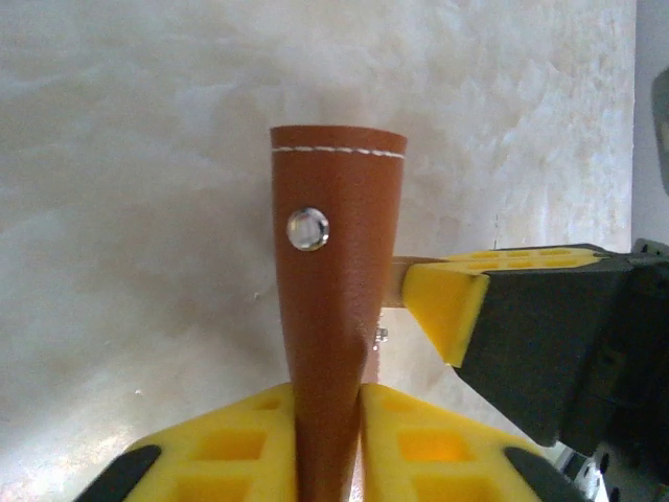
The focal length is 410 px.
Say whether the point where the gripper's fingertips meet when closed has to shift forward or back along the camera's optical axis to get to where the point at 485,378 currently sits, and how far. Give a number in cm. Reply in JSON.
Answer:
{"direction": "forward", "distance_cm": 3.3}

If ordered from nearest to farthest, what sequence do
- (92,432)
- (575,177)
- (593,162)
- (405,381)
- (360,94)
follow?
(92,432) < (360,94) < (405,381) < (575,177) < (593,162)

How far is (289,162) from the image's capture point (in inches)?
2.52

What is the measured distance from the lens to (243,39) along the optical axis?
12.5cm

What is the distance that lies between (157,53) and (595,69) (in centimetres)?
37.1

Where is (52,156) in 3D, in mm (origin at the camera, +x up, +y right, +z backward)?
(23, -64, -95)

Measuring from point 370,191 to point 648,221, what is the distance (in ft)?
1.899

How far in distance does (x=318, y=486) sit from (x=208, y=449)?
22 mm

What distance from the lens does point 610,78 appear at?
0.372 metres

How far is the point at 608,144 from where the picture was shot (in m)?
0.382

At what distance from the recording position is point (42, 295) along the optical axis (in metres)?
0.096

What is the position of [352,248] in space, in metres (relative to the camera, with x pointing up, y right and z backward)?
(0.001, 0.004, -0.066)

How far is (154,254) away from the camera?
11.2 cm

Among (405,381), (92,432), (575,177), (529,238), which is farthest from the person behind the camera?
(575,177)

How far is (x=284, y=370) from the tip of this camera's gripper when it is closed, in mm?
55

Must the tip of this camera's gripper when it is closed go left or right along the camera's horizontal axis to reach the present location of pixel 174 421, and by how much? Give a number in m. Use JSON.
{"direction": "left", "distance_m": 0.046}

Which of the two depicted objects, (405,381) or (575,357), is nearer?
(575,357)

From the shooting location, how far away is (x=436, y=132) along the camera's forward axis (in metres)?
0.196

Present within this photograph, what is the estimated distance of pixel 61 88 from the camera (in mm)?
95

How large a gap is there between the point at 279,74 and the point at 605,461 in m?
0.162

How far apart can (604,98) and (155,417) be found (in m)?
0.430

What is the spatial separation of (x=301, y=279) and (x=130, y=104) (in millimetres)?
74

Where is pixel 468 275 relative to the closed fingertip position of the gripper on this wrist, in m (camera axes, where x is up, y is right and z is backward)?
(0.028, 0.043, -0.033)

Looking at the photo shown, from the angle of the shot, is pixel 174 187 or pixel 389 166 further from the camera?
pixel 174 187

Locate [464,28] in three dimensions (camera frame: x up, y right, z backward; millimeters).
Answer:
(114, 69, -206)

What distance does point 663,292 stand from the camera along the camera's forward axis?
0.355 ft

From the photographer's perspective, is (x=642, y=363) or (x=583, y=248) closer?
(x=642, y=363)
